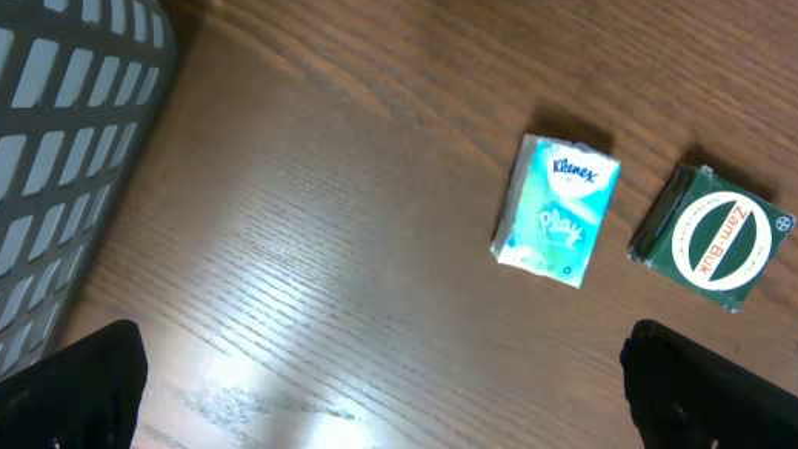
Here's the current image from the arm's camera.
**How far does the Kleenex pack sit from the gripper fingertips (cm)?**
The Kleenex pack is 20.5 centimeters away.

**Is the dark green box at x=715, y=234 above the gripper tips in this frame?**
Yes.

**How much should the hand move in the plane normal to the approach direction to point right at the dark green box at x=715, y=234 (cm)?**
Go 18.8 centimeters to the right and 8.0 centimeters down.

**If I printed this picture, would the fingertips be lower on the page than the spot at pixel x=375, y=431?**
No.

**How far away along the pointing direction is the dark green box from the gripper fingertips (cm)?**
About 16.3 centimeters.

